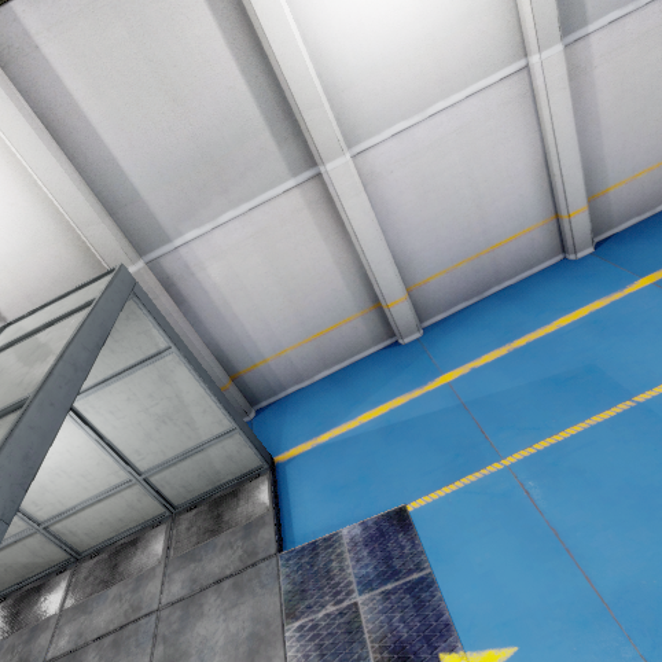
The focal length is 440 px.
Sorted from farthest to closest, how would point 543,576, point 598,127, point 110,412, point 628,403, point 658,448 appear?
1. point 598,127
2. point 110,412
3. point 628,403
4. point 658,448
5. point 543,576

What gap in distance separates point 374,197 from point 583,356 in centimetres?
446

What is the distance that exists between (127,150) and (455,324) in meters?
6.93

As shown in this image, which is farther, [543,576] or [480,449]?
[480,449]

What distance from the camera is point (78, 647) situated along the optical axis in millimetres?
6902

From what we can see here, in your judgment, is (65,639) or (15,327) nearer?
(15,327)

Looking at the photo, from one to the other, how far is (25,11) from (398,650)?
9.47 meters

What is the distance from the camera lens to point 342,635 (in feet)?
18.1

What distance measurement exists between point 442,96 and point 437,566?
7194mm

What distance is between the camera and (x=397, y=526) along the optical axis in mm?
6388

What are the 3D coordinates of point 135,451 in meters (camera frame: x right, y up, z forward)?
(-3.26, -1.97, 7.42)

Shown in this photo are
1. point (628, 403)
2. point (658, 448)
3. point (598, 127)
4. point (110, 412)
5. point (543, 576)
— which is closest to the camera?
point (543, 576)

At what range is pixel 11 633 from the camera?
7.66 meters

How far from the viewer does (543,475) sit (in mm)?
6088

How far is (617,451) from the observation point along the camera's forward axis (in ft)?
19.4

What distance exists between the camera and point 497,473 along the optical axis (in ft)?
21.0

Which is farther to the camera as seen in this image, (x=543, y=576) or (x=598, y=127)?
(x=598, y=127)

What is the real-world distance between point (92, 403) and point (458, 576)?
18.7 ft

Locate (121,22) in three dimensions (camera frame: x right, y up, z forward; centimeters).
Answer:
(-302, 445, 602)

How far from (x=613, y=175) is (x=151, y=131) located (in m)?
8.69

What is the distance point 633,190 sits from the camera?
351 inches

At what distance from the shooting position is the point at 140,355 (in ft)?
21.5

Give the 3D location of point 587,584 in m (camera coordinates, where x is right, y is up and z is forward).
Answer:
(2.78, -2.73, 5.00)
